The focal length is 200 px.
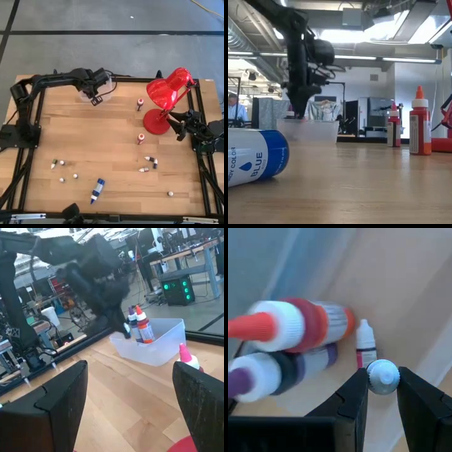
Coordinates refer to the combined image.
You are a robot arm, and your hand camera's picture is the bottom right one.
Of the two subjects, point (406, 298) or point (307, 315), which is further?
point (406, 298)

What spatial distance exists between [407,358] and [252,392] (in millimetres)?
123

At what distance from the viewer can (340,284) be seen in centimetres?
18.8

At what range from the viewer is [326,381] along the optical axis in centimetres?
20.6

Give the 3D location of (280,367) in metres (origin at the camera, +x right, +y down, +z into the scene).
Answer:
(-0.041, 0.019, 0.142)

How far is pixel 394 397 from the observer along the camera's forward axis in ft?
0.595

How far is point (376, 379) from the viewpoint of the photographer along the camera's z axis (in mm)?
92

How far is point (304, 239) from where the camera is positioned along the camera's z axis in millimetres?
196

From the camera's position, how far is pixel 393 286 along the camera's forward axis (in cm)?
17.1

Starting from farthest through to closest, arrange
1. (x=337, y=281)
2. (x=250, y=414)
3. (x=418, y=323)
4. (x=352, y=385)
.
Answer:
(x=250, y=414), (x=337, y=281), (x=418, y=323), (x=352, y=385)

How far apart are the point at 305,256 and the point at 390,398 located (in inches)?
6.17

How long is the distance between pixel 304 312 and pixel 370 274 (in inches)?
3.11

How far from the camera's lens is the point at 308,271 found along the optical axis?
19.9 centimetres

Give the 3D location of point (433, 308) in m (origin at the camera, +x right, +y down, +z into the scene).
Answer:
(0.077, -0.027, 0.161)

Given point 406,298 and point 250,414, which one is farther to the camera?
point 250,414

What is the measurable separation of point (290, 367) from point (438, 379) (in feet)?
0.399

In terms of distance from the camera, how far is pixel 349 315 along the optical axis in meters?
0.176
